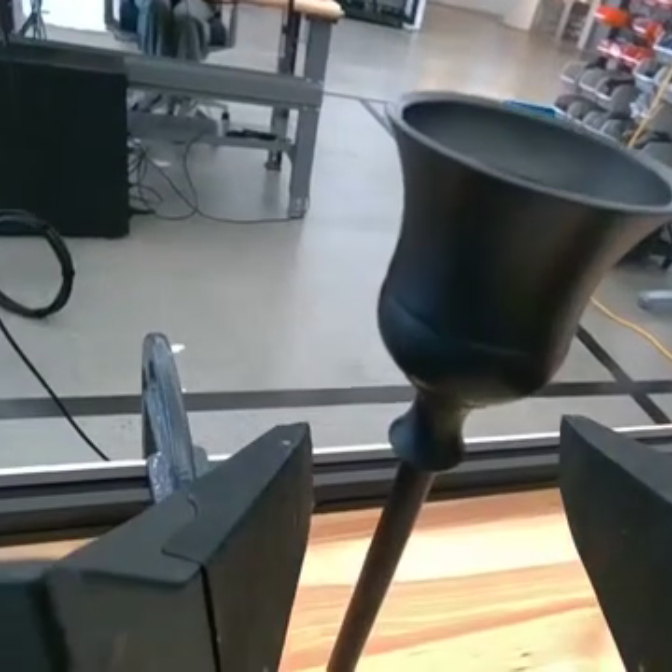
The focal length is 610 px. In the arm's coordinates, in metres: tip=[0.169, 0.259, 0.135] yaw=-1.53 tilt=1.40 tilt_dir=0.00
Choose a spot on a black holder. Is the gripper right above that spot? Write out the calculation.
Black holder: at (503, 280)
Going straight down, the gripper lands at: (441, 447)
Error right in the image ~ -0.007 m, ignoring height (the point only appears right of the landing spot because of the viewpoint)
Error up in the image ~ -0.028 m, ignoring height (the point only appears above the landing spot because of the viewpoint)
Image right, in the arm's axes = (cos(yaw), sin(yaw)) = (cos(-1.53), sin(-1.53)) = (0.041, -0.999)
Image up, in the arm's axes = (-sin(yaw), cos(yaw)) = (0.999, 0.041)
Move = error right * image right + error up * image up = -0.007 * (0.041, -0.999) + (-0.028) * (0.999, 0.041) = (-0.028, 0.006) m
New position = tip + move = (0.169, 0.259) + (-0.028, 0.006) = (0.141, 0.265) m
Length of the move = sqrt((-0.028)**2 + 0.006**2) = 0.029 m
Lined up (within 0.02 m)? 0.029 >= 0.02, so no
